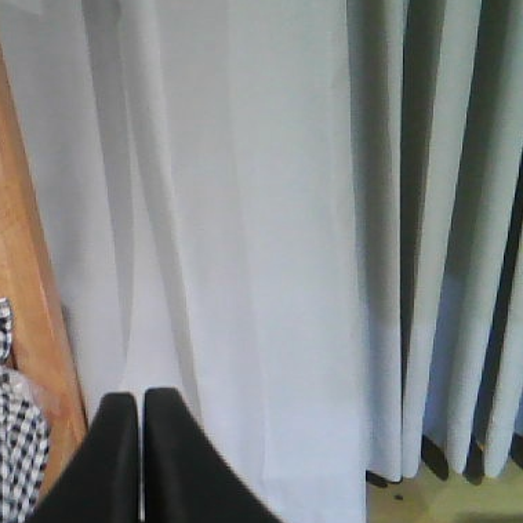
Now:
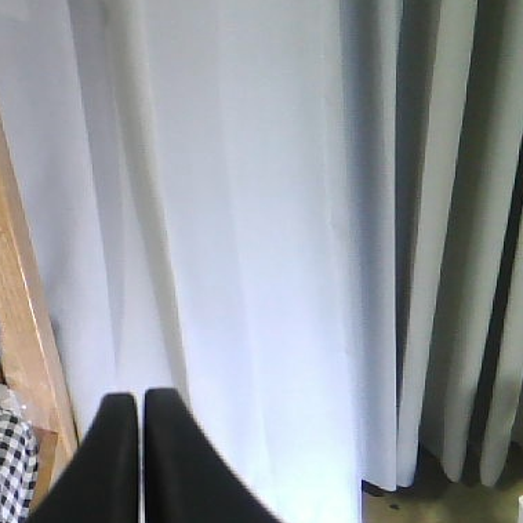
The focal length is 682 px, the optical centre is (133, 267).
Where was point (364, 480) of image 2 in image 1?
[368, 471]
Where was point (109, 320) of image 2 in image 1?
[119, 310]
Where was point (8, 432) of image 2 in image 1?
[20, 416]
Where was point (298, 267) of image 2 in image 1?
[305, 258]
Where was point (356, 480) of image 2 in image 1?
[360, 471]
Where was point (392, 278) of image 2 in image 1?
[398, 270]
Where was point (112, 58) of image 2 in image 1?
[124, 52]
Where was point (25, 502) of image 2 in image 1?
[36, 484]
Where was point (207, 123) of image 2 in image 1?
[217, 116]
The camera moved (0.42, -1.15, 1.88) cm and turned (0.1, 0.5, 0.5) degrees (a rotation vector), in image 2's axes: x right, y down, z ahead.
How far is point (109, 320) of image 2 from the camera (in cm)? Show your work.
Match in image 1: (119, 310)
Lens distortion: small
With the camera's turn undone = (119, 310) rotated by (-0.1, -0.5, -0.5) degrees = (113, 311)
Parallax in y = 311 - 320 = -9 px, too small to triangulate
Depth by eye: about 95.1 cm
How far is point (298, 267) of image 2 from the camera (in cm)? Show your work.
Match in image 1: (305, 258)
Lens distortion: small
With the camera's turn undone = (305, 258) rotated by (-0.1, -0.5, -0.5) degrees = (299, 258)
Parallax in y = 258 - 267 = -9 px, too small to triangulate
Depth by eye: about 89.3 cm
